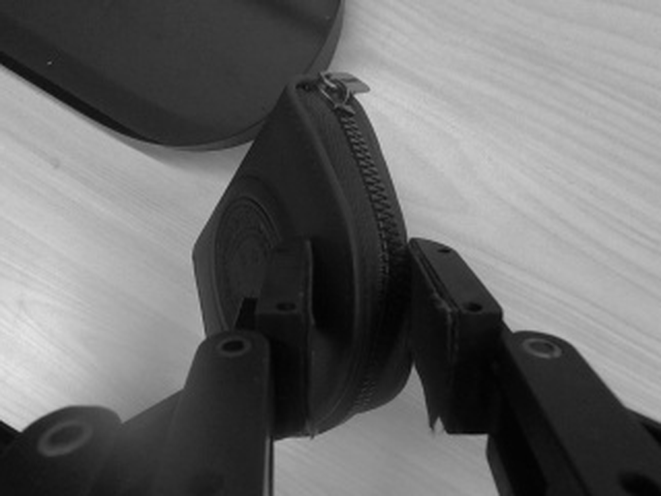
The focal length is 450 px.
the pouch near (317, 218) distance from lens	4 inches
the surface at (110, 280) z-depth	10 inches
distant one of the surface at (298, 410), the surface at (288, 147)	the surface at (288, 147)
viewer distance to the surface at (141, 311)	10 inches
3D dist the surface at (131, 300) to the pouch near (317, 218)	7 inches
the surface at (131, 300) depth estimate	10 inches
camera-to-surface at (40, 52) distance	9 inches
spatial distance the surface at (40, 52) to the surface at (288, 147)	8 inches
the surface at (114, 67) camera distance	9 inches
